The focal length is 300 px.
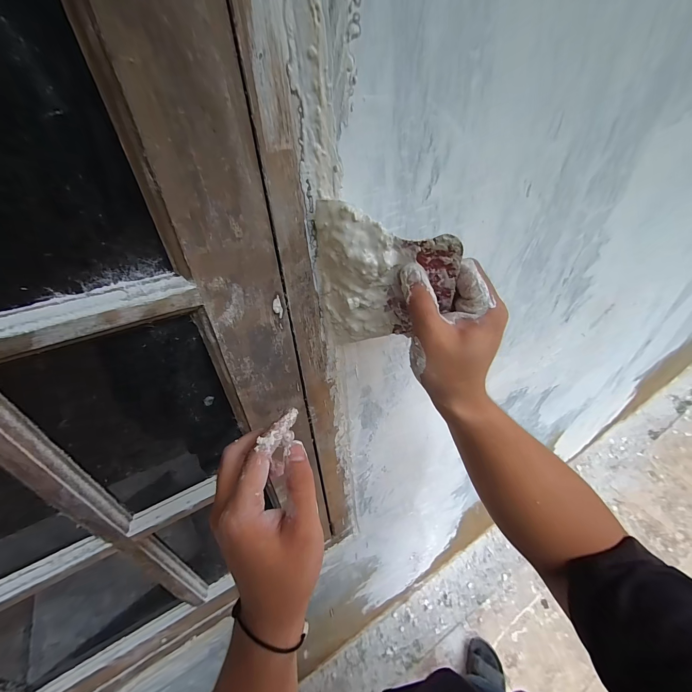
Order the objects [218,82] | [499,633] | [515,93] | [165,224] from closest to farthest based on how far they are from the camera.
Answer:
1. [218,82]
2. [165,224]
3. [515,93]
4. [499,633]

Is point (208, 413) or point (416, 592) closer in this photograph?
point (208, 413)

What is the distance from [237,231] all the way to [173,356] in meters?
0.112

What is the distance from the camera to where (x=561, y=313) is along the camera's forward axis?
0.525m

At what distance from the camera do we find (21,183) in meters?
0.155

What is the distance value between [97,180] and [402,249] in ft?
0.608

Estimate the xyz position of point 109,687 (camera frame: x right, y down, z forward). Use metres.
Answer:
(-0.333, 0.481, 0.423)

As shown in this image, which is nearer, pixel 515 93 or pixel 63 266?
pixel 63 266

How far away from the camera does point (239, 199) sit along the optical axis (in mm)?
196

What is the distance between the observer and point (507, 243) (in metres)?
0.351

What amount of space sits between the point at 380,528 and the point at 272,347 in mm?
539

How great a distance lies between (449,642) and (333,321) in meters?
1.316

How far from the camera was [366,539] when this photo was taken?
0.626 meters

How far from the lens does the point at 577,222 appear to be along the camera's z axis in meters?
0.400

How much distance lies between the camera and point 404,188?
0.248 meters

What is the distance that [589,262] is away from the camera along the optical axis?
478 mm

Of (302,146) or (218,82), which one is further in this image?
(302,146)

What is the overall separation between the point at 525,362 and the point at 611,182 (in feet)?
0.968

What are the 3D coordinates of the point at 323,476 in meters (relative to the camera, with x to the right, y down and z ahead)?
(-0.032, 0.182, 0.420)

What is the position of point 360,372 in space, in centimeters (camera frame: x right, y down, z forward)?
(1.6, 3.0, 34.0)

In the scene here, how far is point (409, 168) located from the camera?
0.240m

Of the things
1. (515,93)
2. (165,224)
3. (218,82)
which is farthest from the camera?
(515,93)

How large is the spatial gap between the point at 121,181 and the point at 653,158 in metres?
0.613
